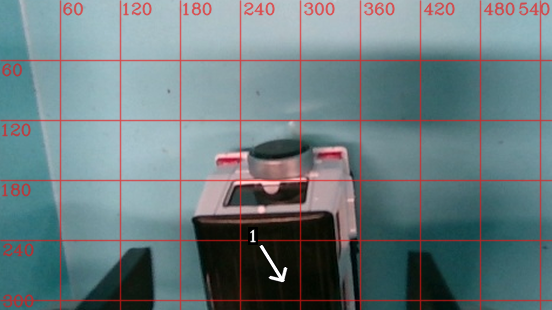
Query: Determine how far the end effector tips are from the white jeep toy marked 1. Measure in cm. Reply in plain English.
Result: About 2.8 centimetres.
